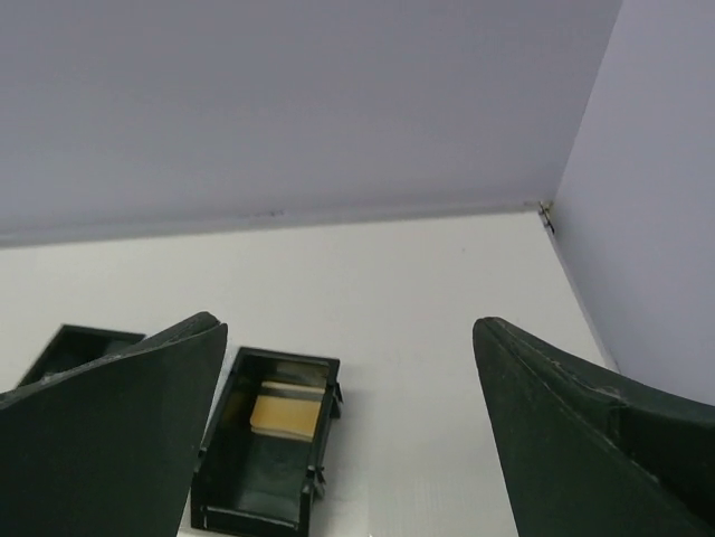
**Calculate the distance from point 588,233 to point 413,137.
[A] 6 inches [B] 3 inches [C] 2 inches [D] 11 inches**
D

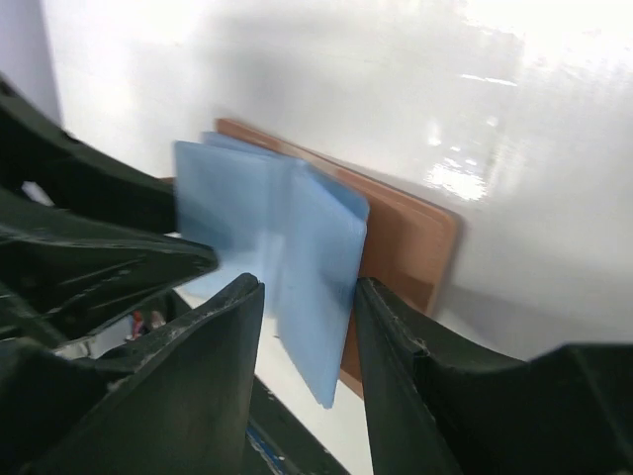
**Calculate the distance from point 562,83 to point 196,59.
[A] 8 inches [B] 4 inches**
A

